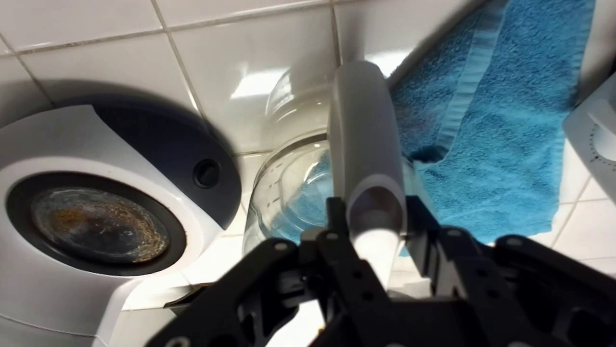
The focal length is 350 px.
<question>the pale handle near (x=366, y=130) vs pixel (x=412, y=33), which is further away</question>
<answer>pixel (x=412, y=33)</answer>
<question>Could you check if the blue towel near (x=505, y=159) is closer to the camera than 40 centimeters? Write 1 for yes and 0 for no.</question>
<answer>1</answer>
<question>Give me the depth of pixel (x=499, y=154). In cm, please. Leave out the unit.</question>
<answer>29.6</answer>
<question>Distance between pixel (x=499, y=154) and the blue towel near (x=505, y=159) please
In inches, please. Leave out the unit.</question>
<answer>0.3</answer>
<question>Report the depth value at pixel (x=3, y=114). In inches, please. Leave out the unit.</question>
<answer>11.2</answer>
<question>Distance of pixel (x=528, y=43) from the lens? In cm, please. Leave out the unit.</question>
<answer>23.7</answer>
